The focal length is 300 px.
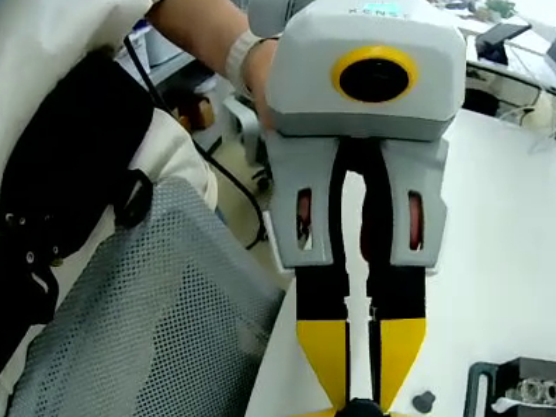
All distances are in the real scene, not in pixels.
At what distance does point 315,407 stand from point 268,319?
0.345 feet

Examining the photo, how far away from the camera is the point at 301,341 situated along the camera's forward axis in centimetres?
11.4

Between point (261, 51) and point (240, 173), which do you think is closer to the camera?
point (261, 51)

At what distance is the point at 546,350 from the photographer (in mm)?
174

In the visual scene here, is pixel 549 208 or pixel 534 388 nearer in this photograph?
pixel 534 388

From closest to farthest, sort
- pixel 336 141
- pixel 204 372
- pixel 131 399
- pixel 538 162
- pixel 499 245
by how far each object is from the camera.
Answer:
pixel 336 141 → pixel 131 399 → pixel 204 372 → pixel 499 245 → pixel 538 162

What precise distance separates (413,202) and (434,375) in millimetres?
174

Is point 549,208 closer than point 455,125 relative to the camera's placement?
Yes

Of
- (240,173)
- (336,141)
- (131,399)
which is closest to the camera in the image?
(336,141)

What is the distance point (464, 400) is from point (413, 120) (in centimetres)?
22.8

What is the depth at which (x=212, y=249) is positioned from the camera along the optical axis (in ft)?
0.81

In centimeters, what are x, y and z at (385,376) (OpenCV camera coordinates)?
(4.3, 7.0, 10.4)

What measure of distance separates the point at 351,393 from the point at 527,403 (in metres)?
0.14

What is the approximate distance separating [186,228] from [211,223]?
0.02 m

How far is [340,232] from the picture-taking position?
13.1 centimetres

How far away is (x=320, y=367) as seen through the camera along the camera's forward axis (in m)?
0.11

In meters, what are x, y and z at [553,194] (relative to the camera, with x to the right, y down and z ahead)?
(0.414, -0.048, 0.314)

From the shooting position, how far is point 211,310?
0.807 ft

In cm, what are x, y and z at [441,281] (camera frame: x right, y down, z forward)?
(16.1, 7.0, 25.6)

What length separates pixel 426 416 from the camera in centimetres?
17.2

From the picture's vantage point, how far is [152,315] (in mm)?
205

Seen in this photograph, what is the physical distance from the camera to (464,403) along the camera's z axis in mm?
170
